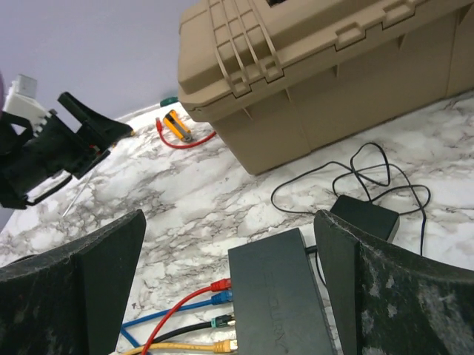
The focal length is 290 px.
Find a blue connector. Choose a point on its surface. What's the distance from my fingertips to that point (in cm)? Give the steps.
Where the fingertips would meet: pixel (227, 217), depth ≈ 14.9 cm
Blue connector: pixel (224, 297), depth ≈ 36.1 cm
Forward = object depth - fingertip depth = 36.1 - 14.9 = 21.2 cm
Right of the fingertips ≈ -1.2 cm
Down from the fingertips ≈ 12.8 cm
Straight-line distance = √(forward² + right² + down²) = √(21.2² + (-1.2)² + 12.8²) = 24.8 cm
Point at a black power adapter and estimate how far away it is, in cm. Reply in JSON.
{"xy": [378, 221], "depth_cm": 32.4}
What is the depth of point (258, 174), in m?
0.48
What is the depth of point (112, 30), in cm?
63.6
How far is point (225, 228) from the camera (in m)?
0.45
